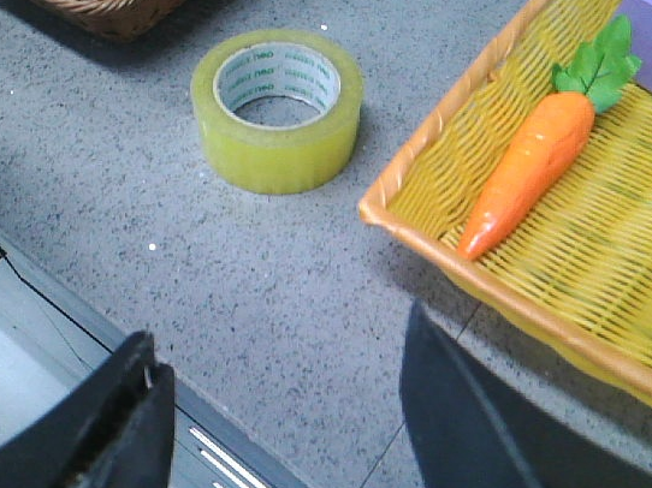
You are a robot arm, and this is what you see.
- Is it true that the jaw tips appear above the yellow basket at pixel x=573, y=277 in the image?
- No.
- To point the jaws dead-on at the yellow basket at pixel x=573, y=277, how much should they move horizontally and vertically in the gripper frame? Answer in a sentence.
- Move 16.8 cm to the right and 8.6 cm down.
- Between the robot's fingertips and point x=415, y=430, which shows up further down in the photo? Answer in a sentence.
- In the photo, point x=415, y=430 appears further down.
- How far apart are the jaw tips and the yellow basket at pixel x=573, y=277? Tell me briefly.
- Roughly 28.2 cm.
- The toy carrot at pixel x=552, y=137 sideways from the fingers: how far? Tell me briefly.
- 16.3 cm to the right, more or less.
